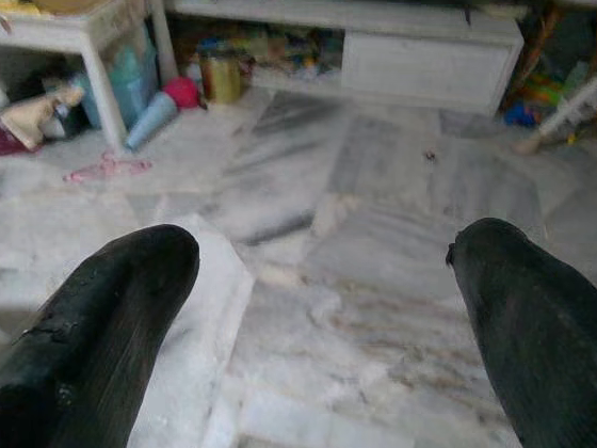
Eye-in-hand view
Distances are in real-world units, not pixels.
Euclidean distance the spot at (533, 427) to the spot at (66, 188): 1.37 meters
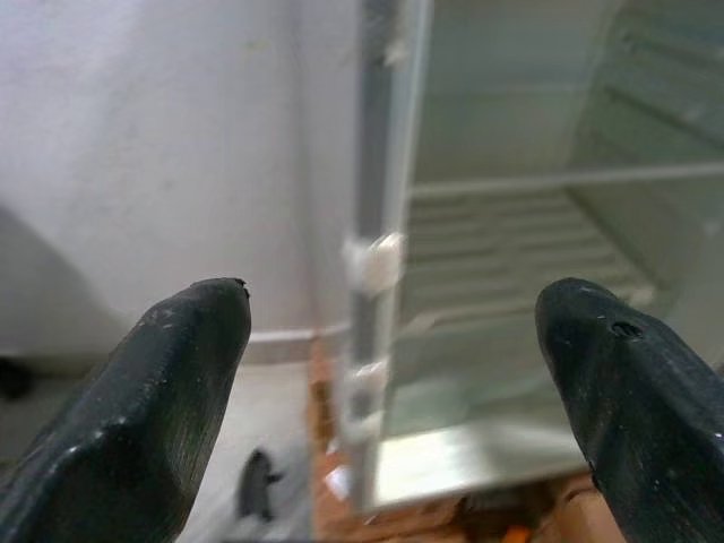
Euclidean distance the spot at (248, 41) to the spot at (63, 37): 0.24 meters
